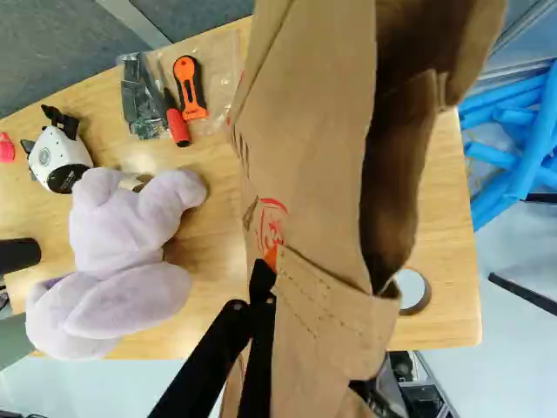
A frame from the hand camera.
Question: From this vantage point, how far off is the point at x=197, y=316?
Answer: 41.5 centimeters from the camera.

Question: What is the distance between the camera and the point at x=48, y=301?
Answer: Around 24.4 centimeters.

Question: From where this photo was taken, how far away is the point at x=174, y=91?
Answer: The point at x=174, y=91 sits about 37.4 centimeters away.

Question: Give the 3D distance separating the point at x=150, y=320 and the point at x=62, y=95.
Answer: The distance is about 51.1 centimeters.

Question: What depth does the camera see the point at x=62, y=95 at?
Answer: Close to 42.2 centimeters.

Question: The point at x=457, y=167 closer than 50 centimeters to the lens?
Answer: yes

